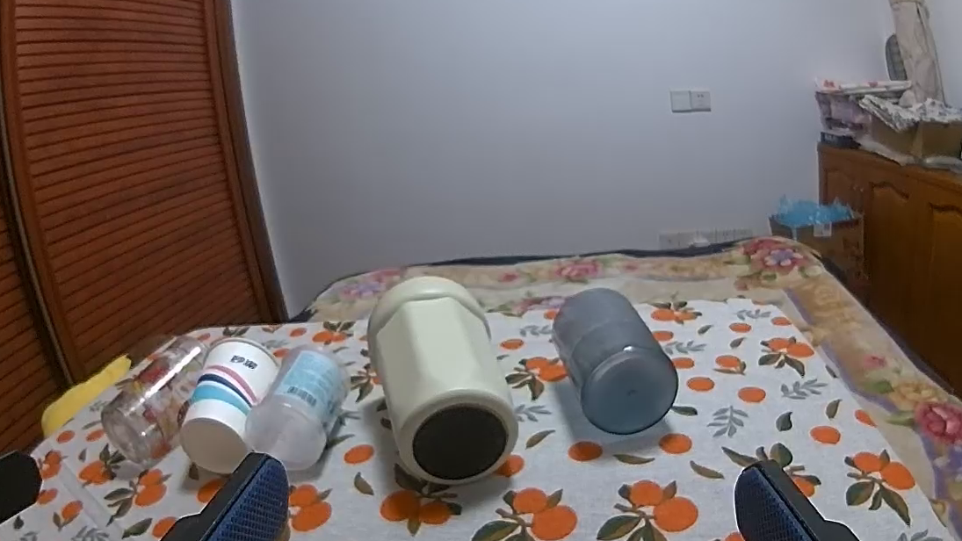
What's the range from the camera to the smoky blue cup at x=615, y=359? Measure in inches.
13 inches.

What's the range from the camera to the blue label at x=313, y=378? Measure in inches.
14 inches.

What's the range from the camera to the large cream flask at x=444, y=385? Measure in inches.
11 inches.

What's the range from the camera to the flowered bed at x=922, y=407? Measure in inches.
26 inches.

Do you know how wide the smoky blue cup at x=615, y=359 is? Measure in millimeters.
60 millimeters.

